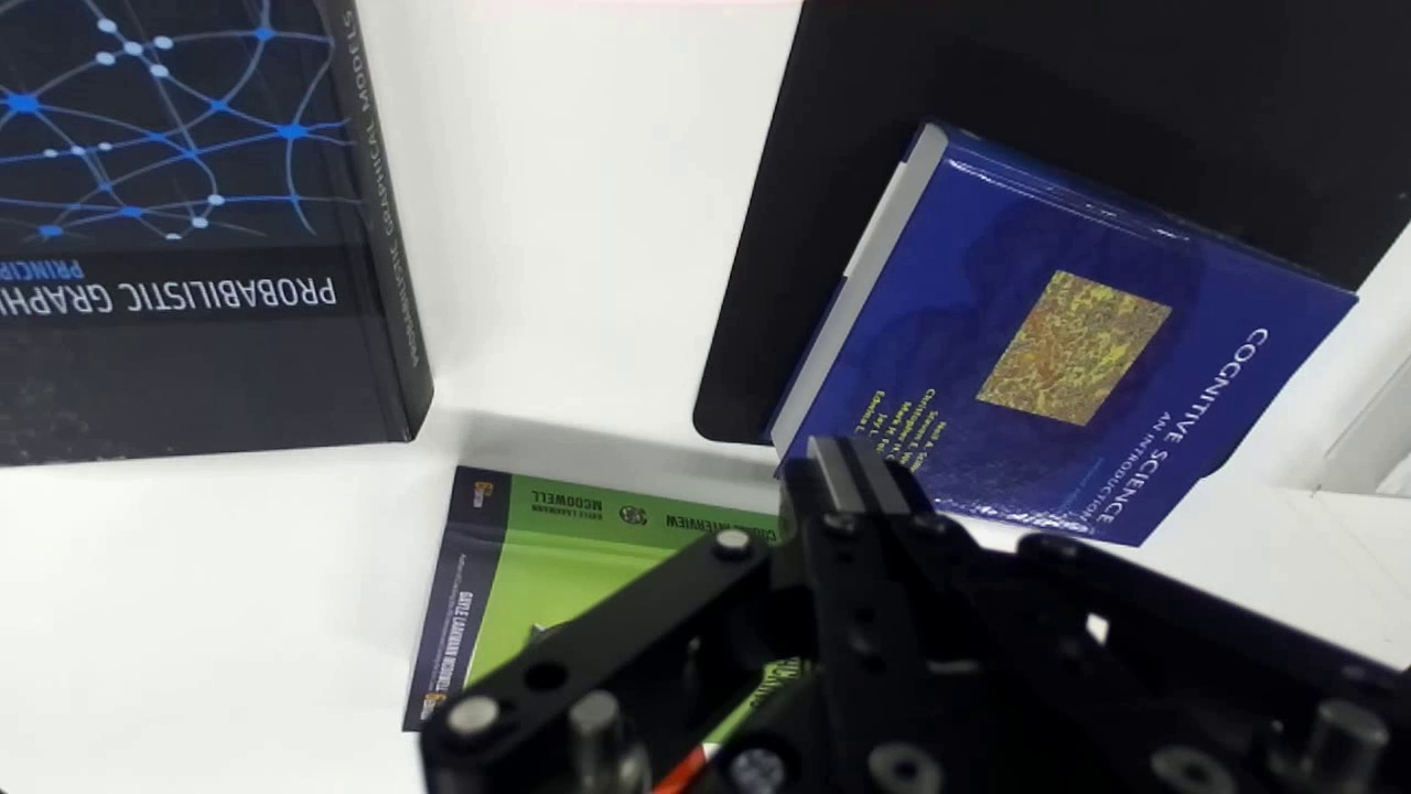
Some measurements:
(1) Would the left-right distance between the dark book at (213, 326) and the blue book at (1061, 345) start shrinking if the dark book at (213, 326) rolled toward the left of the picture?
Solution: no
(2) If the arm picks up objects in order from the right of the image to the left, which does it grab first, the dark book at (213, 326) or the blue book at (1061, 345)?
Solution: the blue book
